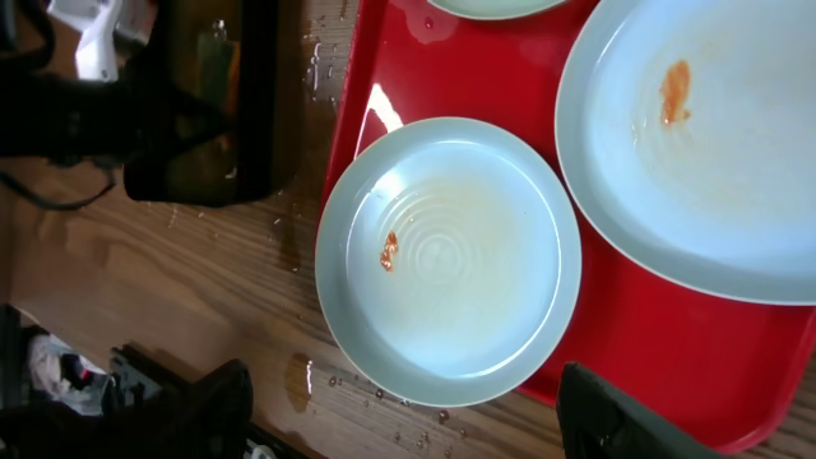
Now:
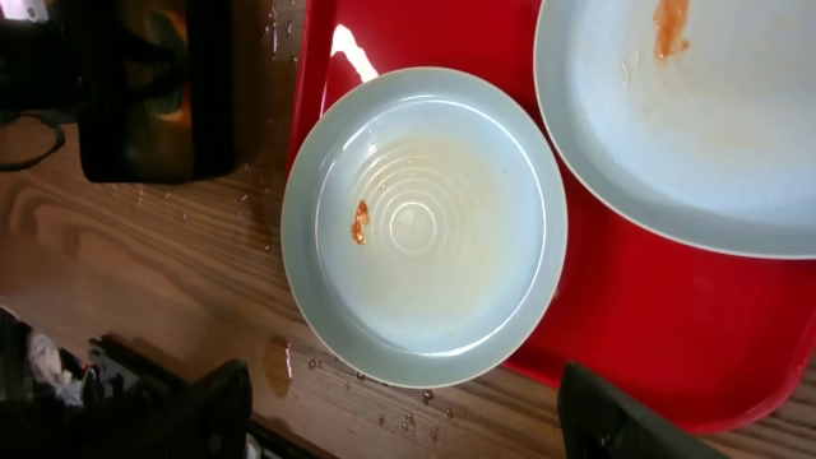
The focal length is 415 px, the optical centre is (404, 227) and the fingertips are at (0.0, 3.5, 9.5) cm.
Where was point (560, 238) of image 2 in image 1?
[574, 275]
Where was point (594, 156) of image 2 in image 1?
[606, 203]
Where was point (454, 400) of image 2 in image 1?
[469, 422]
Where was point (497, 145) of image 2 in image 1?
[519, 189]
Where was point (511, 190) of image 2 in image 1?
[530, 230]
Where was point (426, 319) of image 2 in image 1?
[446, 343]
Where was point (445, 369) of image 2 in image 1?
[462, 390]
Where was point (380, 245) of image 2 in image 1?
[407, 273]
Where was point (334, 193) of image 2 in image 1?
[366, 223]
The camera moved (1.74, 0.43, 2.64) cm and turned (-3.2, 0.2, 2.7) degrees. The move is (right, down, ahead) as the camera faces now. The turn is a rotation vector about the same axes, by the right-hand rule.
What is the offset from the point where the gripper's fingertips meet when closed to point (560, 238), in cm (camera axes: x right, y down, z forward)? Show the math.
In image 1: (574, 275)
Lens distortion: small
Without the rotation = (574, 275) rotated by (3.2, -0.2, -2.7) degrees = (573, 244)
Parallax in x = 573 - 560 = 13 px
Pixels from centre = 573 - 404 = 169 px
Depth = (focal length · move right - pixels from centre · move ahead) / parallax = (415 · 1.74 - 169 · 2.64) / 13 = (722.1 - 446.16) / 13 = 275.94 / 13 = 21.2 cm
Right of the camera = (x - centre x) · depth / focal length = (560 - 404) · 21.2 / 415 = 8.0 cm
Down from the camera = (y - centre y) · depth / focal length = (238 - 227) · 21.2 / 415 = 0.6 cm
From the fingertips = (right, down, depth) - fingertips = (8.0, 0.6, 21.2) - (0.0, 3.5, 9.5) = (8.0, -2.9, 11.7) cm
Would the fingertips close on that exact spot? no
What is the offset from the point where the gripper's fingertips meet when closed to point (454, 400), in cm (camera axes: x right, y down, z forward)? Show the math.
In image 1: (469, 422)
Lens distortion: small
Without the rotation = (469, 422) rotated by (3.2, -0.2, -2.7) degrees = (474, 391)
Parallax in x = 474 - 454 = 20 px
Pixels from centre = 474 - 404 = 70 px
Depth = (focal length · move right - pixels from centre · move ahead) / parallax = (415 · 1.74 - 70 · 2.64) / 20 = (722.1 - 184.8) / 20 = 537.3 / 20 = 26.9 cm
Right of the camera = (x - centre x) · depth / focal length = (454 - 404) · 26.9 / 415 = 3.2 cm
Down from the camera = (y - centre y) · depth / focal length = (400 - 227) · 26.9 / 415 = 11.2 cm
From the fingertips = (right, down, depth) - fingertips = (3.2, 11.2, 26.9) - (0.0, 3.5, 9.5) = (3.2, 7.7, 17.4) cm
Would the fingertips close on that exact spot? no
